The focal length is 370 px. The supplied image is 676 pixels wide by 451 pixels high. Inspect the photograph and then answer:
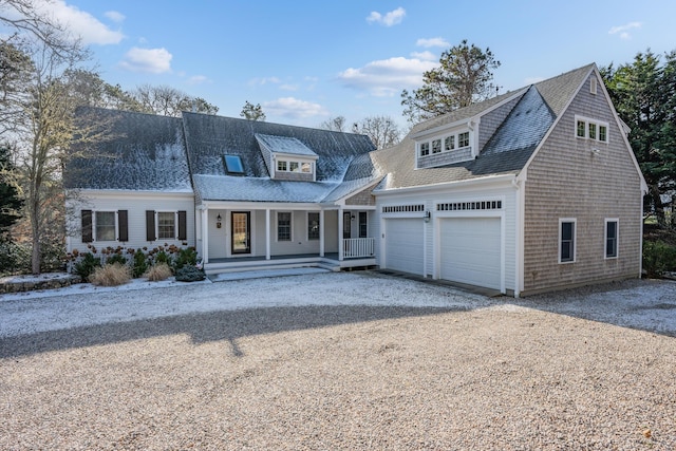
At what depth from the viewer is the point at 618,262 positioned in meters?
11.7

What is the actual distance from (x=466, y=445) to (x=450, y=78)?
24.8m

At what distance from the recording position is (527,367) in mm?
4809

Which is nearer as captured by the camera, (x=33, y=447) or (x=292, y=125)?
(x=33, y=447)

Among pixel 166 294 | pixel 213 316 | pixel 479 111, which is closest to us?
pixel 213 316

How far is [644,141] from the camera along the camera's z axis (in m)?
16.7

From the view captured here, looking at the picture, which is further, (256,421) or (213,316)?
(213,316)

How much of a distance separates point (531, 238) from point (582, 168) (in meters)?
3.07

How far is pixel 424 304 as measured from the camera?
334 inches

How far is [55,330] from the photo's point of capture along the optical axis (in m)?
6.63

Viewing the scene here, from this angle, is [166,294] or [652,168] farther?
[652,168]

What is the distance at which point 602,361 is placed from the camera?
4.99 meters

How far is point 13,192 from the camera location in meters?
13.2

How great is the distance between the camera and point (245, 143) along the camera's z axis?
17.1m

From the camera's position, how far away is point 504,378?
175 inches

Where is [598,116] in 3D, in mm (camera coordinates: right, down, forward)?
(7748, -3238, 11039)

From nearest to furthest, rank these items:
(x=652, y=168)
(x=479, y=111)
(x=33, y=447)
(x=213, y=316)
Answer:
(x=33, y=447), (x=213, y=316), (x=479, y=111), (x=652, y=168)

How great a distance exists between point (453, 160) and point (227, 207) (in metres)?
7.83

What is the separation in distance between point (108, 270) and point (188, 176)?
515 centimetres

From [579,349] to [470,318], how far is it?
2052mm

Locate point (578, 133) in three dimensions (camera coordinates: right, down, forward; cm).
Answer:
(684, -262, 1056)

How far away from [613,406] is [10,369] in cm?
718

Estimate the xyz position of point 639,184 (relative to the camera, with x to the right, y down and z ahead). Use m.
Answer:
(10.04, -1.37, 12.35)
